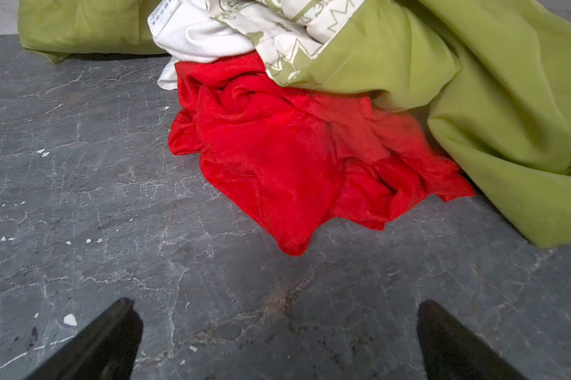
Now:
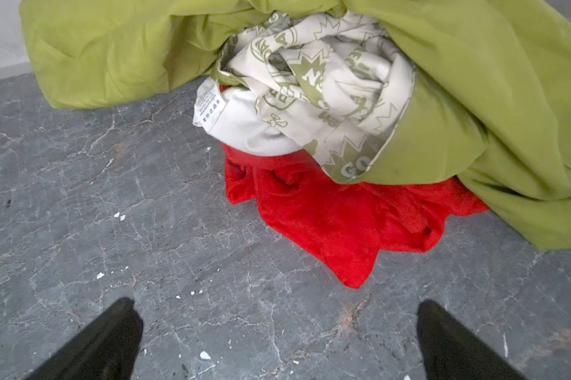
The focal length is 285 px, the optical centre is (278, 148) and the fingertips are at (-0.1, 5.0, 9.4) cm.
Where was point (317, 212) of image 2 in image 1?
[260, 147]
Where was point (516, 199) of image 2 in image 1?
[502, 163]
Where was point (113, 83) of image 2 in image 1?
[83, 13]
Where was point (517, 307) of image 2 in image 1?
[517, 319]
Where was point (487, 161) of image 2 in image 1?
[462, 103]
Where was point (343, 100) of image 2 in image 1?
out of view
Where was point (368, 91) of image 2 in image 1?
out of view
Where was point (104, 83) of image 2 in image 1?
[75, 15]
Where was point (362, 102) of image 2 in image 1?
out of view
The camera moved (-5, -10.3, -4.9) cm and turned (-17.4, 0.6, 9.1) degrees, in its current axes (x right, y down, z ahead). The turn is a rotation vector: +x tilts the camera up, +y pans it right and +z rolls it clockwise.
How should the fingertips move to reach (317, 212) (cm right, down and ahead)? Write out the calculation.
Match in image 1: (260, 147)
Lens distortion: small
With the camera's turn undone = (260, 147) rotated by (17.4, -0.6, -9.1) degrees = (249, 61)
Disparity in y = 61 - 212 = -151 px
Pixels from centre = 61 - 148 = -87 px
Depth = (focal length · move down - pixels from centre · move ahead) / disparity = (285 · (-10.3) - (-87) · (-4.9)) / (-151) = (-2935.5 - 426.3) / (-151) = -3361.8 / (-151) = 22.3 cm
Right of the camera ≈ 3.0 cm
Down from the camera ≈ 4.7 cm
Offset = (right, down, depth) - fingertips = (3.0, 4.7, 22.3) - (-0.1, 5.0, 9.4) = (3.1, -0.3, 12.9) cm
Would closing now pinch that exact spot? no
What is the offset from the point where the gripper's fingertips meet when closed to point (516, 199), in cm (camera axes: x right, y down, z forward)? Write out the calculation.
Match in image 1: (502, 163)
Lens distortion: small
With the camera's turn undone = (502, 163) rotated by (17.4, -0.6, -9.1) degrees = (501, 38)
Disparity in y = 38 - 199 = -161 px
Pixels from centre = 38 - 148 = -110 px
Depth = (focal length · move down - pixels from centre · move ahead) / disparity = (285 · (-10.3) - (-110) · (-4.9)) / (-161) = (-2935.5 - 539) / (-161) = -3474.5 / (-161) = 21.6 cm
Right of the camera ≈ 18.1 cm
Down from the camera ≈ 3.6 cm
Offset = (right, down, depth) - fingertips = (18.1, 3.6, 21.6) - (-0.1, 5.0, 9.4) = (18.2, -1.4, 12.2) cm
Would closing now pinch that exact spot? no
